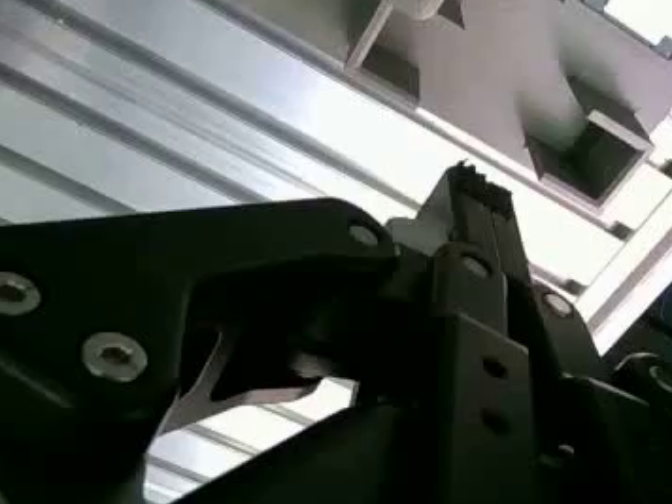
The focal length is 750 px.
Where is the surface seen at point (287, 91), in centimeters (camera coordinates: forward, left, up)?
(34.3, 2.1, 7.2)

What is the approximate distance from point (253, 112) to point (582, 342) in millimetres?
257

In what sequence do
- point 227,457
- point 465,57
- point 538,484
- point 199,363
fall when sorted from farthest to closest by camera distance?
point 227,457, point 465,57, point 199,363, point 538,484

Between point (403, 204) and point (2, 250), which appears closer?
point (2, 250)

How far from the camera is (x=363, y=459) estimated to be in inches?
3.10

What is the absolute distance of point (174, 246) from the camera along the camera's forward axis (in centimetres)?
9.8

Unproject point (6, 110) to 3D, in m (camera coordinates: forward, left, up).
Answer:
(0.362, 0.152, 0.066)

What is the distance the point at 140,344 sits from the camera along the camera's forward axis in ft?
0.27

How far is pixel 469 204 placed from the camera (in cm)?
15.0

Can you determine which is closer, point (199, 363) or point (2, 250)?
point (2, 250)

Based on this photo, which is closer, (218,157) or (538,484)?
(538,484)

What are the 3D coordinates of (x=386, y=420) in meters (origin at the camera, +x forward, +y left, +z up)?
(0.086, -0.006, -0.019)

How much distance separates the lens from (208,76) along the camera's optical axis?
1.128ft

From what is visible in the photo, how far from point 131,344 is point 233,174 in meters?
0.29

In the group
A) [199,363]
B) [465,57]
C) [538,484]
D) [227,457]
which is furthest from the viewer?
[227,457]

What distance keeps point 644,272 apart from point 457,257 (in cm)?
29.1

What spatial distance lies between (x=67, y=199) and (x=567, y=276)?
25.7cm

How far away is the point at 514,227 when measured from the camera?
0.15 m

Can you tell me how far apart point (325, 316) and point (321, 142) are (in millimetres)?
247

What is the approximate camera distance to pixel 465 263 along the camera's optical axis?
0.12m

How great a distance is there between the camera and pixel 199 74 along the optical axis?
1.128ft

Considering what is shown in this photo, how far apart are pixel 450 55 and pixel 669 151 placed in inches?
4.60

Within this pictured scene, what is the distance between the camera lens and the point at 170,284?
0.300 ft
